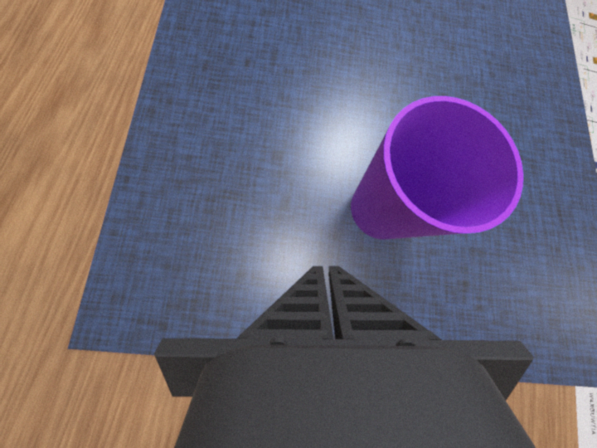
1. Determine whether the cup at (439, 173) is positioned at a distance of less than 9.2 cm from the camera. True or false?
False.
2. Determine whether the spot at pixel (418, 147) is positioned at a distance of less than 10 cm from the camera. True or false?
False.
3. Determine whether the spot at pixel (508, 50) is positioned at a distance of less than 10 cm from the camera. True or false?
False.
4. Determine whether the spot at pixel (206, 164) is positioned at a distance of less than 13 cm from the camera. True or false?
False.
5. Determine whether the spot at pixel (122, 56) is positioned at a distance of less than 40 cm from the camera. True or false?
True.
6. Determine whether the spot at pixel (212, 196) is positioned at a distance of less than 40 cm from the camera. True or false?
True.
